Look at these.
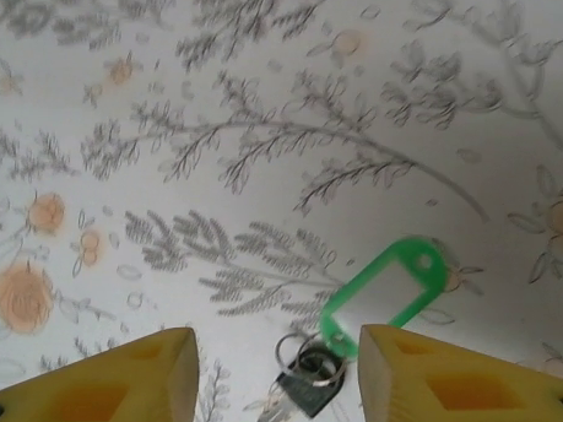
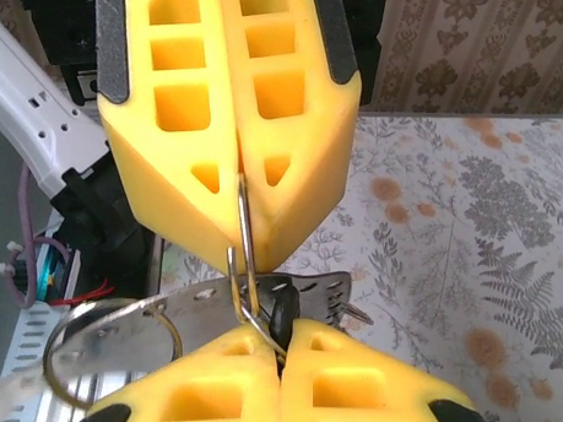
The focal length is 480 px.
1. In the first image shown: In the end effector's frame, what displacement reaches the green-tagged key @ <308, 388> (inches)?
0.5 inches right, then 2.7 inches down, then 1.8 inches forward.
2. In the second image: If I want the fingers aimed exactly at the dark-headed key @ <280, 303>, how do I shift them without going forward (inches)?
0.0 inches right, then 0.4 inches up.
